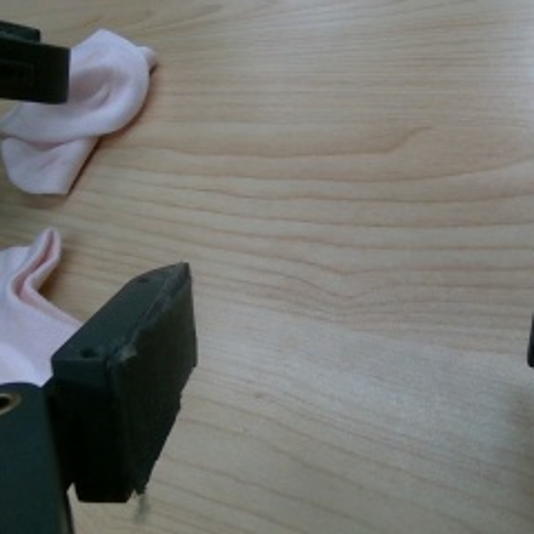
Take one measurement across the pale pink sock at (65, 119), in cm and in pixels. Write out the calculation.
Physical size: about 8.6 cm
Edges: (12, 181), (132, 44)
Apparent size = sqrt((132 - 12)^2 + (181 - 44)^2) = 182 px
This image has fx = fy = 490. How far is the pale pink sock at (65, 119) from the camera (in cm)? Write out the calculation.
Distance = focal length * physical size / apparent size = 490 * 8.6 / 182 = 23.2 cm
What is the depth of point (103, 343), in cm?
6.7
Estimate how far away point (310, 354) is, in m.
0.143
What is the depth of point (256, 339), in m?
0.151
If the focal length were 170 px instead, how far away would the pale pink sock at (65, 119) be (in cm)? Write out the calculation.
Distance = focal length * physical size / apparent size = 170 * 8.6 / 182 = 8.0 cm
